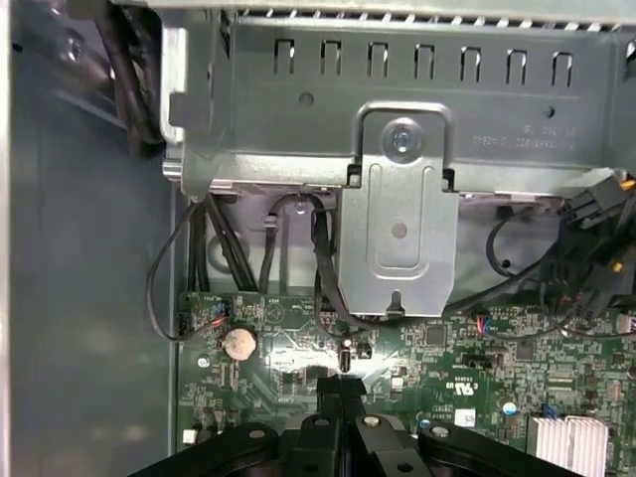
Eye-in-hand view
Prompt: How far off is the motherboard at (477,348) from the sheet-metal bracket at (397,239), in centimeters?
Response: 13.2 cm

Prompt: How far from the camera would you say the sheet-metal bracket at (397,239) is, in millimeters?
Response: 165 mm

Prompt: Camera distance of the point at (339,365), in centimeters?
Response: 24.9 cm

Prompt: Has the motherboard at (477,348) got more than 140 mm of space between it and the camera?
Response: yes

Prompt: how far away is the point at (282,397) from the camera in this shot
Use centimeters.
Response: 25.4 cm

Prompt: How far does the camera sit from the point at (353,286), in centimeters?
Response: 16.6 cm

